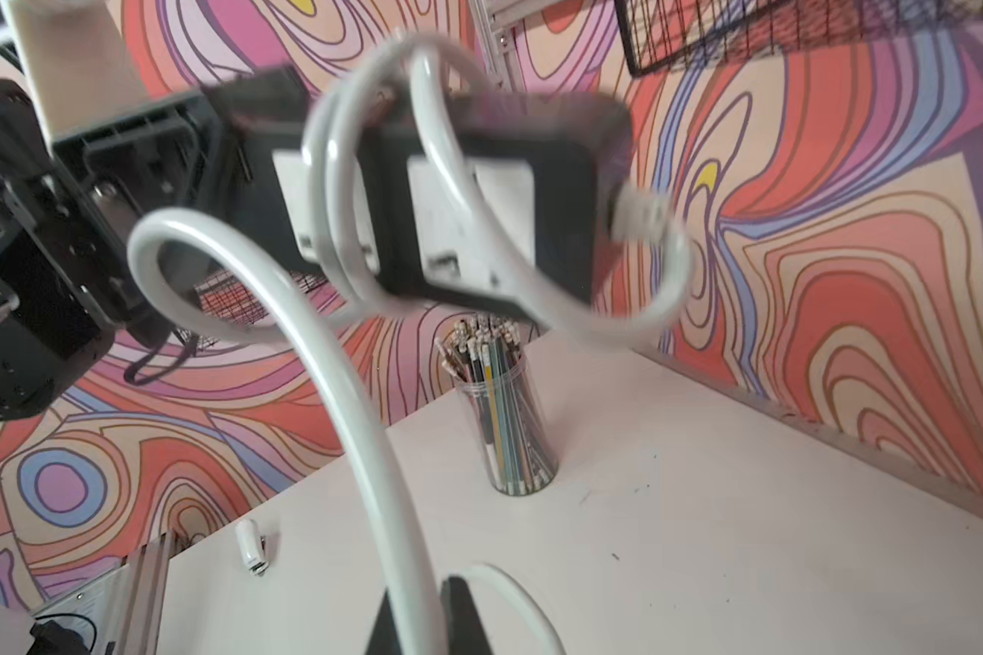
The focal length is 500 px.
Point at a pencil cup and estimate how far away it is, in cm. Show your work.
Position in the image: (500, 403)
Edge pixels: (480, 439), (542, 420)
Size in the image = sqrt((542 - 480)**2 + (439 - 420)**2) = 65 px
Physical size ~ 7.1 cm
Depth = focal length * physical size / size in the image = 500 * 7.1 / 65 = 54.6 cm
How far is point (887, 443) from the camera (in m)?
0.47
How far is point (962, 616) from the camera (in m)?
0.34
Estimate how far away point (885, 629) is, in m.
0.35
